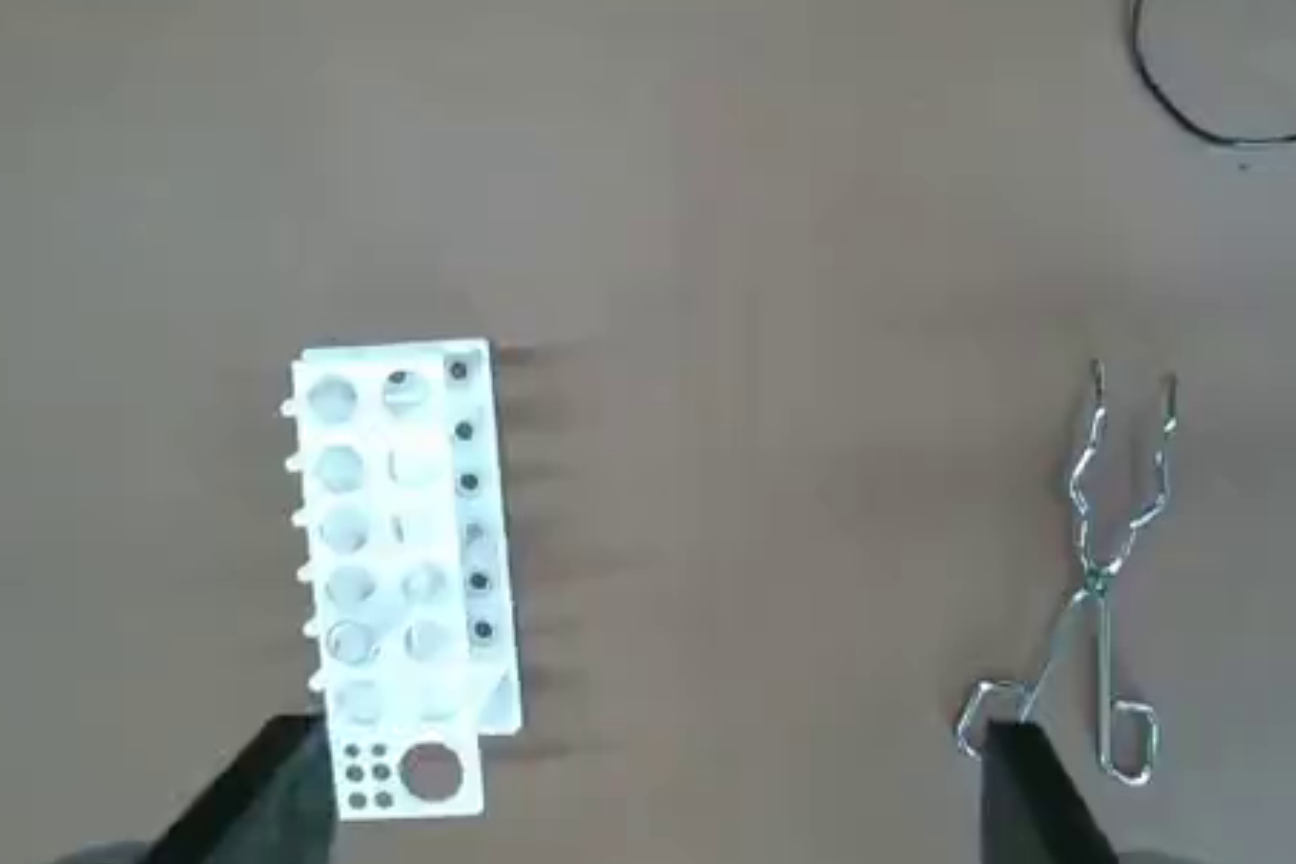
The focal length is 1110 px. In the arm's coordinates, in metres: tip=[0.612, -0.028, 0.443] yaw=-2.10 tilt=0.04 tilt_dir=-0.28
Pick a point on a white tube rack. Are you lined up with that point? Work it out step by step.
White tube rack: at (396, 573)
Where the gripper would land: (730, 398)
Gap right in the image ≈ -0.153 m
Gap up in the image ≈ -0.072 m
Image right, in the arm's axes = (cos(yaw), sin(yaw)) = (cos(-2.10), sin(-2.10)) = (-0.505, -0.863)
Image up, in the arm's axes = (-sin(yaw), cos(yaw)) = (0.863, -0.505)
Move = gap right · image right + gap up · image up = -0.153 · (-0.505, -0.863) + (-0.072) · (0.863, -0.505) = (0.015, 0.168) m
Target = tip + move = (0.612, -0.028) + (0.015, 0.168) = (0.627, 0.140) m
Distance to move = √(0.015² + 0.168²) = 0.169 m
Lined up (within 0.02 m)? 0.169 ≥ 0.02, so no
